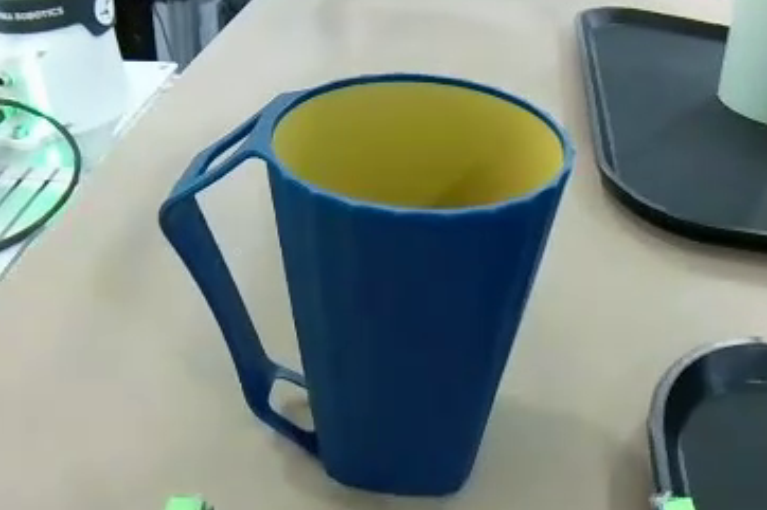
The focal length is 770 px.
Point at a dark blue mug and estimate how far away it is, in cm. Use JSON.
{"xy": [416, 187], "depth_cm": 23.3}
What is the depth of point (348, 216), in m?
0.165
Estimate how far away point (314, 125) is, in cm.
20.5
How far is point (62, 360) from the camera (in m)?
0.282
